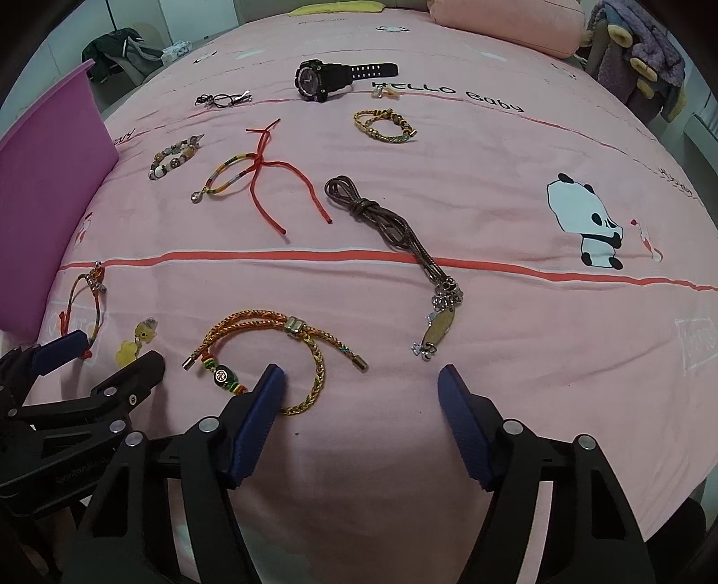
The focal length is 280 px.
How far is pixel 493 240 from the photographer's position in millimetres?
147

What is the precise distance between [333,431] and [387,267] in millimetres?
81

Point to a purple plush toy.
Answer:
(646, 59)

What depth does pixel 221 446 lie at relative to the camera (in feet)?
0.224

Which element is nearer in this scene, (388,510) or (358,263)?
(388,510)

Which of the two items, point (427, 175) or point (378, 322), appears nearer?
point (378, 322)

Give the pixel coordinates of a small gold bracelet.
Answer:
(382, 123)

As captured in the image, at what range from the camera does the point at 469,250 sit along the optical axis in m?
0.143

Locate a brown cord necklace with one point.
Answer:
(395, 224)

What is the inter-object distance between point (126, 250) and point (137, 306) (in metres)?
0.066

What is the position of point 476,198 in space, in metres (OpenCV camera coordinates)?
(0.077, -0.072, 0.163)

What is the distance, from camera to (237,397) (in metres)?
0.091

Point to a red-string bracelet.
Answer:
(258, 160)

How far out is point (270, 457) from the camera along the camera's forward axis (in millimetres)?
103

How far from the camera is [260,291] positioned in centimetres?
13.4

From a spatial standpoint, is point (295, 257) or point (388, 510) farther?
point (295, 257)

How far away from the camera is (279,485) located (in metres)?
0.098

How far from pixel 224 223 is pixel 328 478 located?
0.157 meters

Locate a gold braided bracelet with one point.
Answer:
[278, 351]

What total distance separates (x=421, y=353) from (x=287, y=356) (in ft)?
0.198

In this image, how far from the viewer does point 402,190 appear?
0.535 ft

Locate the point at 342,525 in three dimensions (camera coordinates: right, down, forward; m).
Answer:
(-0.008, 0.093, 0.091)
